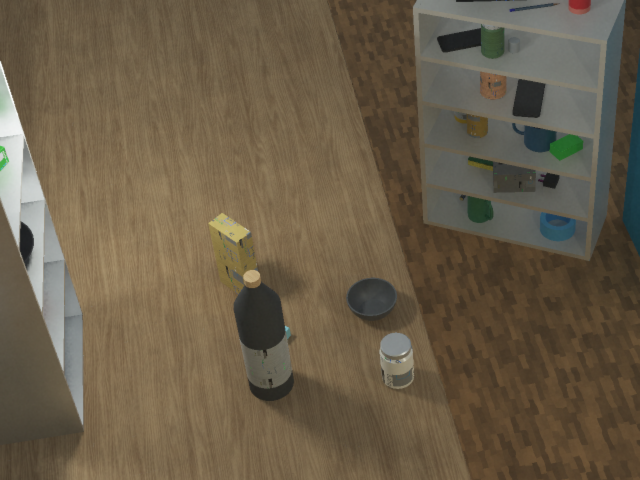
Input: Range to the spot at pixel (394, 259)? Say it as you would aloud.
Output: two hundred eighty-five centimetres
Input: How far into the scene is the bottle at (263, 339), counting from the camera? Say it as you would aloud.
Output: two hundred forty-nine centimetres
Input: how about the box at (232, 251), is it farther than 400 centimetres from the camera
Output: no
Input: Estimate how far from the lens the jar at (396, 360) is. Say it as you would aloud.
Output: two hundred fifty-five centimetres
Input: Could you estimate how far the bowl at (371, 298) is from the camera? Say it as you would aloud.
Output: two hundred seventy-seven centimetres
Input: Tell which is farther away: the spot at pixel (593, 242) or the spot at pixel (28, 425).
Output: the spot at pixel (593, 242)
